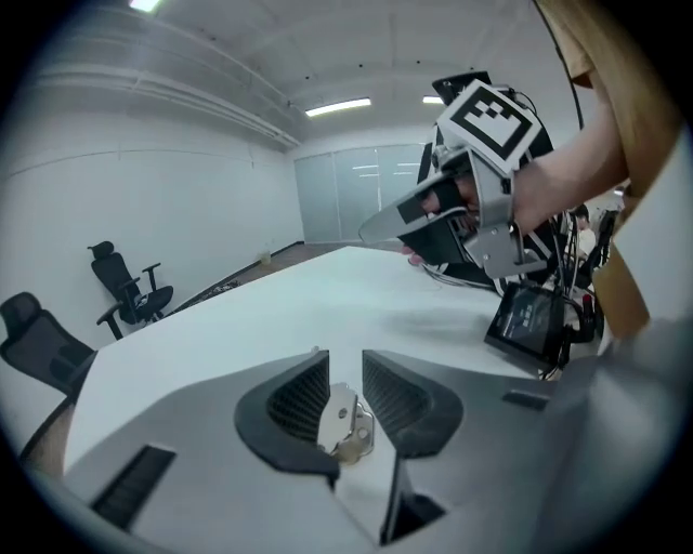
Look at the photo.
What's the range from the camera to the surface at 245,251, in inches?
109.1in

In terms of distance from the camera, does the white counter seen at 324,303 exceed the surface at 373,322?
yep

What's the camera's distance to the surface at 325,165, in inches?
146.3in

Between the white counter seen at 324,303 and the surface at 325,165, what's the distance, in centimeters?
448.2cm

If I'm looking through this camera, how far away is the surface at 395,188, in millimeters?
3621mm

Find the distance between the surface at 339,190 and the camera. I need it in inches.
154.0in

